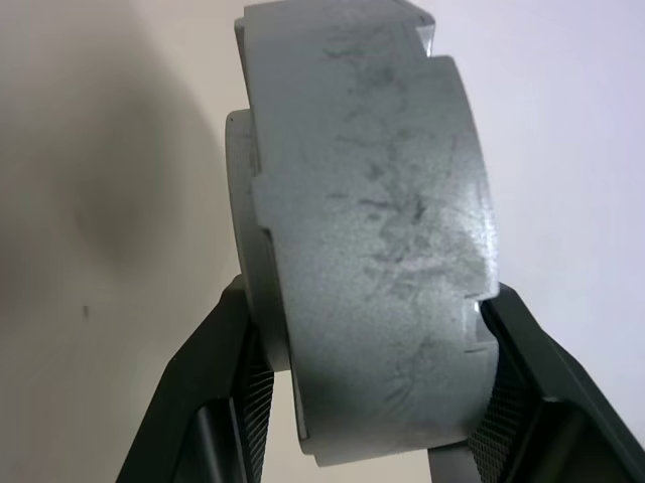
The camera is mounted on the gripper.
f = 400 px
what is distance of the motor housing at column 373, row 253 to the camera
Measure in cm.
5.6
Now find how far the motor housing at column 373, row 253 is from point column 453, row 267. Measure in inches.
0.5
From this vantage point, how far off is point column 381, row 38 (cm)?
6.3
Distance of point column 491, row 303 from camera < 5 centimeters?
no
